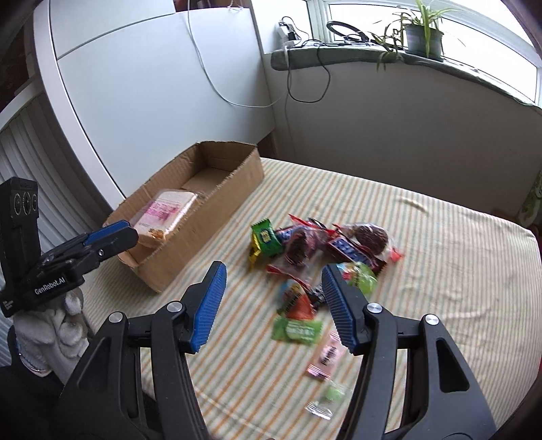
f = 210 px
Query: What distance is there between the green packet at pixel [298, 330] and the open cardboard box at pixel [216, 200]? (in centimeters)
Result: 18.5 cm
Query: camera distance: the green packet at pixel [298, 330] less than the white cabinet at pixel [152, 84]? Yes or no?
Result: yes
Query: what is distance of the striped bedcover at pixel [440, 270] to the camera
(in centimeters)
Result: 18.5 cm
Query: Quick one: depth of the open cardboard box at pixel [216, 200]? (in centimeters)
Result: 26.6 cm
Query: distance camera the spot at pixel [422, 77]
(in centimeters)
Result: 37.0 cm
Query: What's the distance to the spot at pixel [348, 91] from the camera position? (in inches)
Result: 21.4 in
